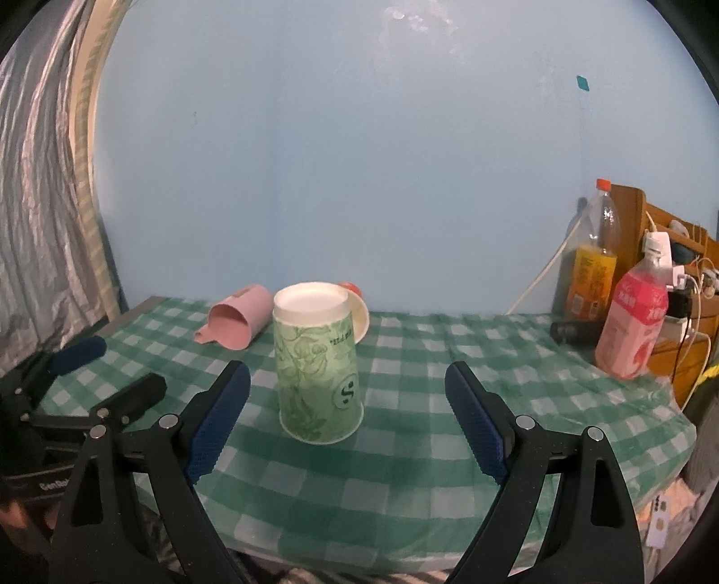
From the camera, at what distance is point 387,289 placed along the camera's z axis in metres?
0.468

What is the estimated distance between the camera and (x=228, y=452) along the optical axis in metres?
0.204

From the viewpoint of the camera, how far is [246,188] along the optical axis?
0.432 meters

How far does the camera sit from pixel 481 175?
375mm

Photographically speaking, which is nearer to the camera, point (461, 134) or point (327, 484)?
point (327, 484)

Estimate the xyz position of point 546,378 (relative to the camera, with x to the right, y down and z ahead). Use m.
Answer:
(0.249, 0.109, 0.275)

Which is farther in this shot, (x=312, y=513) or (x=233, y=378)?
(x=312, y=513)

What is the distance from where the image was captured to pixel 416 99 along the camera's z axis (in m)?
0.343

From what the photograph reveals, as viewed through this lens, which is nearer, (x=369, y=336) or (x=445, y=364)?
(x=445, y=364)

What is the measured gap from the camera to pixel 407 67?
32.2cm

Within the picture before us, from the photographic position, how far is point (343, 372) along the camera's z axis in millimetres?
210

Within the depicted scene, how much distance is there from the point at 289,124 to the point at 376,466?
474mm

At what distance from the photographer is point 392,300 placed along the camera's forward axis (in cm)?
47.3

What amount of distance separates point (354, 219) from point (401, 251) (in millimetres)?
90

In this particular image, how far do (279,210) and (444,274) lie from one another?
0.971 ft

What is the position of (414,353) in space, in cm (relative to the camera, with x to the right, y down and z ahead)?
(8.5, 8.2, 35.9)

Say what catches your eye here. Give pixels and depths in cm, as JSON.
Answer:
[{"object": "table", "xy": [450, 427], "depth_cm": 23.4}]

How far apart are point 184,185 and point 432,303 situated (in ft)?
1.702
